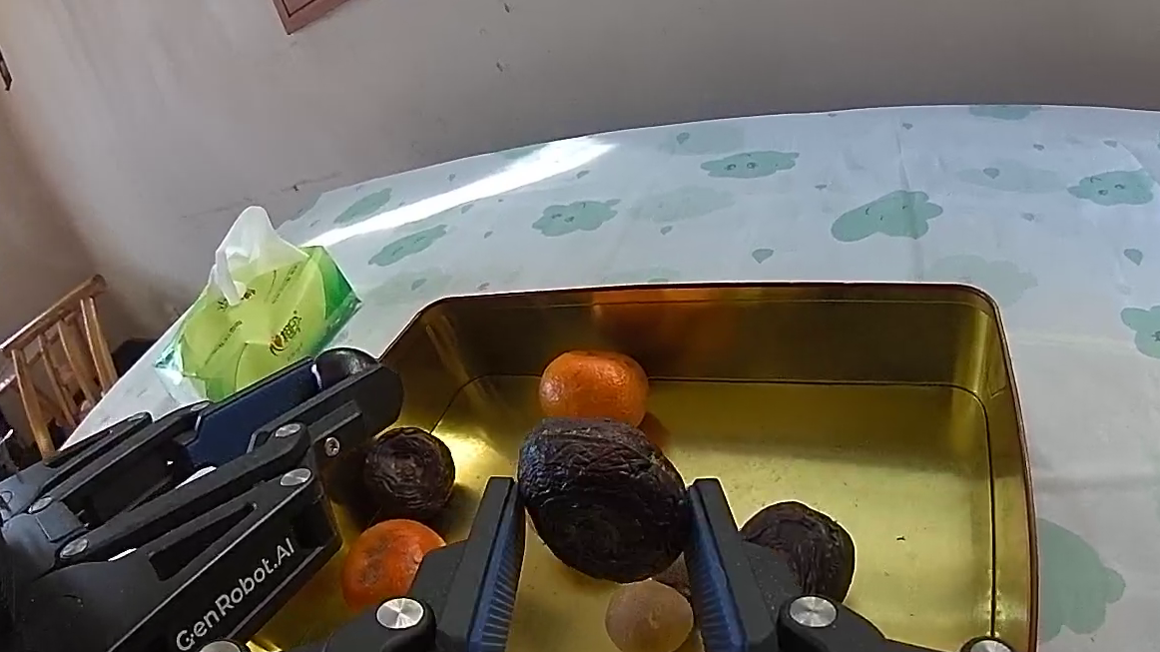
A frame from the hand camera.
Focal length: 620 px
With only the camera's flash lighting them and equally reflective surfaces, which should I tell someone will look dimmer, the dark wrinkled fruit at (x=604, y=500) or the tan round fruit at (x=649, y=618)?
the tan round fruit

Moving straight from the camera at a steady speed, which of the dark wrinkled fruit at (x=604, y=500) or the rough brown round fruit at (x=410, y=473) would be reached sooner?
the dark wrinkled fruit

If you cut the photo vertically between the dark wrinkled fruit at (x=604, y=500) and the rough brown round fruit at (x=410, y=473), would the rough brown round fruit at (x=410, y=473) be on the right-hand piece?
no

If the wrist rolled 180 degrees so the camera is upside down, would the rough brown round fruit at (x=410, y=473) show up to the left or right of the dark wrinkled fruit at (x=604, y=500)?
right

